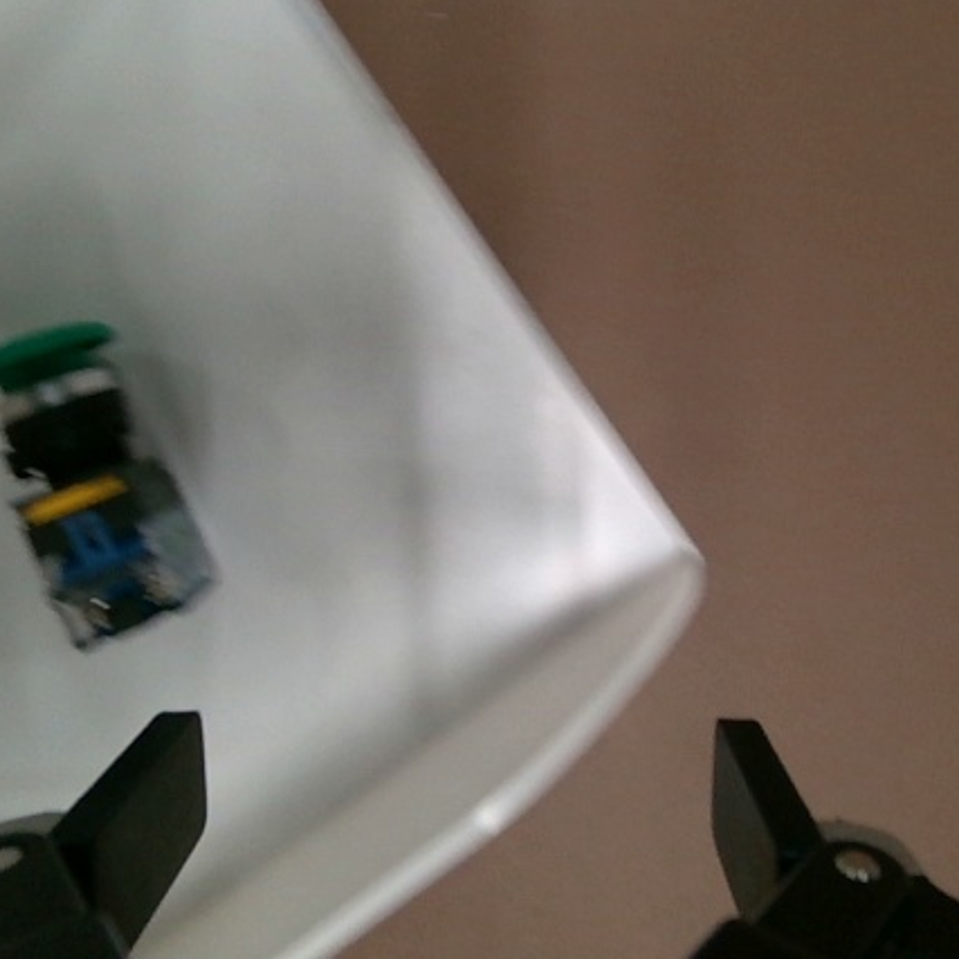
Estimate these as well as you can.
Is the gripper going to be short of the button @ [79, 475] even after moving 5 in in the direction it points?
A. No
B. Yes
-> A
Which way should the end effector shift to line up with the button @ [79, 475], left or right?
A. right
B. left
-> B
